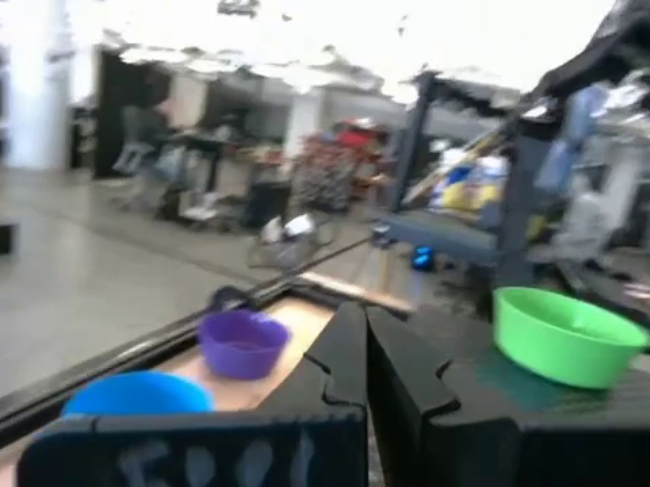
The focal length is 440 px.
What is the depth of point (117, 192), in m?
4.413
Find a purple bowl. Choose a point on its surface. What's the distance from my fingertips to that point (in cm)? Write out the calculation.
Where the fingertips would meet: at (369, 324), depth ≈ 11.0 cm
Purple bowl: at (239, 353), depth ≈ 45.8 cm
Ahead = object depth - fingertip depth = 45.8 - 11.0 = 34.8 cm
Right of the fingertips ≈ -10.4 cm
Down from the fingertips ≈ 9.2 cm
Distance = √(ahead² + right² + down²) = √(34.8² + (-10.4)² + 9.2²) = 37.5 cm
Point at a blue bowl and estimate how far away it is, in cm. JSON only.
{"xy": [149, 392], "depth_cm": 40.4}
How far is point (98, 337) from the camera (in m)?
2.018
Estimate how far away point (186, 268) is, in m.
2.917
